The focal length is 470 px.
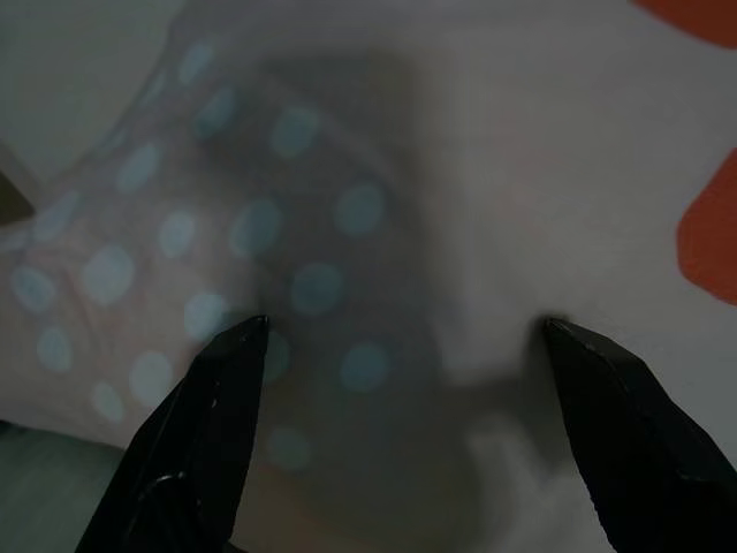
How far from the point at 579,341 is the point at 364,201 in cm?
5.6

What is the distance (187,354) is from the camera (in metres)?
0.116

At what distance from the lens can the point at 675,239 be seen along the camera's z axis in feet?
0.327

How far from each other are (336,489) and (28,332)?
0.320ft

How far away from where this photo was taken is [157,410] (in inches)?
2.91

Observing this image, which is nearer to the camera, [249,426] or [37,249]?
[249,426]

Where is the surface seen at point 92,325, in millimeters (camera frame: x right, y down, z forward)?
(-73, 14, 122)

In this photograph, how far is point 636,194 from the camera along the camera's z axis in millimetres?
100

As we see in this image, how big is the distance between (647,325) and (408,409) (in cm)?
5.6

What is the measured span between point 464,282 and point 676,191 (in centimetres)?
5.1

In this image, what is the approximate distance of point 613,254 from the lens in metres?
0.100

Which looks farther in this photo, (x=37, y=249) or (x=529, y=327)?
(x=37, y=249)

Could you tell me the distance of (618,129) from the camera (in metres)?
0.101

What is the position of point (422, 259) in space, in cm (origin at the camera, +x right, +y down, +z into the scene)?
(1.3, -0.3, 10.4)

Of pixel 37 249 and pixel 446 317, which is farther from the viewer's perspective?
pixel 37 249

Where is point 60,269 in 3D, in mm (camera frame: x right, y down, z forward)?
(-82, -1, 122)

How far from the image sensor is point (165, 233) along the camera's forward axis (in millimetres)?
116

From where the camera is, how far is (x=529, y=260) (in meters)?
0.101

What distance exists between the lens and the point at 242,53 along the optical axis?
0.124 meters

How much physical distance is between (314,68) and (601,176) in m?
0.072

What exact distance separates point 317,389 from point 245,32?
0.327 ft
